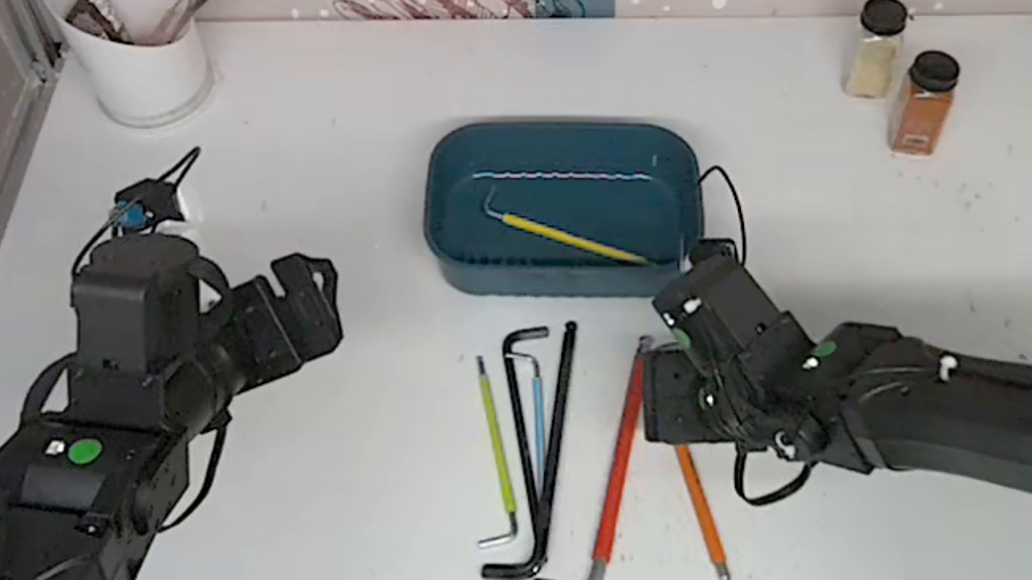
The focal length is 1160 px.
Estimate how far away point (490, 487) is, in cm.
93.1
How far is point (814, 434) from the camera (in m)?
0.668
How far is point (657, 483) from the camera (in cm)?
92.1
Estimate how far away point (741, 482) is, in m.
0.801
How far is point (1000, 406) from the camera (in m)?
0.571
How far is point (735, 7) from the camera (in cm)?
126.0
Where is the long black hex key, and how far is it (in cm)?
(570, 332), 100.3 cm
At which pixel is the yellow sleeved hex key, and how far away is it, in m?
(485, 193), 1.092 m
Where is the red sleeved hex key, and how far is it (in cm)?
(614, 488), 91.3 cm
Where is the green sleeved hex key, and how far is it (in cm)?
(495, 436), 94.7 cm
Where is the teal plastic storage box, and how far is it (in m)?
(506, 204), 1.098 m
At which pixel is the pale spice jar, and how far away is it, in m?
(873, 70), 1.159 m
